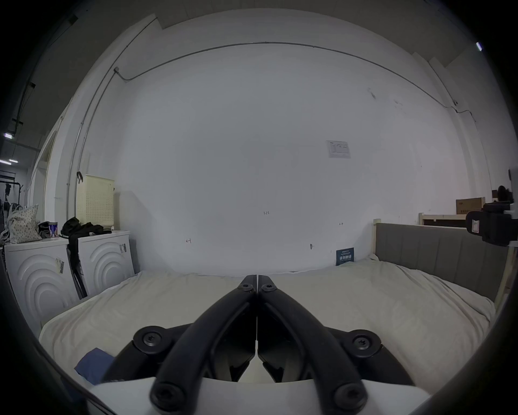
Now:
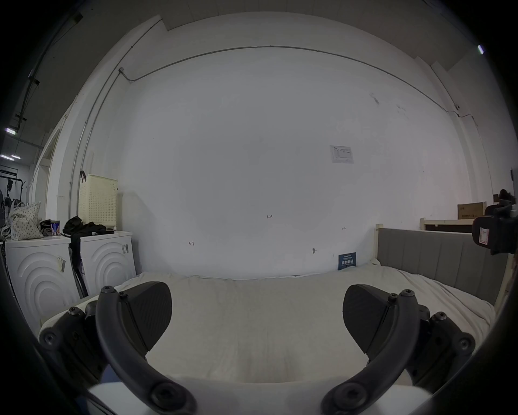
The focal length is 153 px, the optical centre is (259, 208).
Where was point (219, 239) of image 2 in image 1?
[216, 236]
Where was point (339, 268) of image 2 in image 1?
[337, 264]
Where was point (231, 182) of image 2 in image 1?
[227, 179]
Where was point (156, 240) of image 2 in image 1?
[154, 239]
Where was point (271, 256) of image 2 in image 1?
[268, 253]
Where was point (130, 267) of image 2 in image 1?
[129, 266]
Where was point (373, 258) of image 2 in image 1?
[371, 253]
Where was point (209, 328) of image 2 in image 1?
hidden
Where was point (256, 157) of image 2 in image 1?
[252, 153]
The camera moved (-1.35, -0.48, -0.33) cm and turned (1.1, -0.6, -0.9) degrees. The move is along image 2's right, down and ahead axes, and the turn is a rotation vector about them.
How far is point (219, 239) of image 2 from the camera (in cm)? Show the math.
Match in image 1: (216, 236)
Lens distortion: small
With the camera's turn undone = (216, 236) rotated by (-1.1, 0.6, 0.9) degrees = (217, 238)
Disparity in x = 217 - 219 = -2 px, too small to triangulate
Estimated depth: about 114.9 cm
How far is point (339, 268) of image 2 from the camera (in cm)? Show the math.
Match in image 1: (337, 264)
Lens distortion: too large to triangulate
Estimated depth: about 110.2 cm
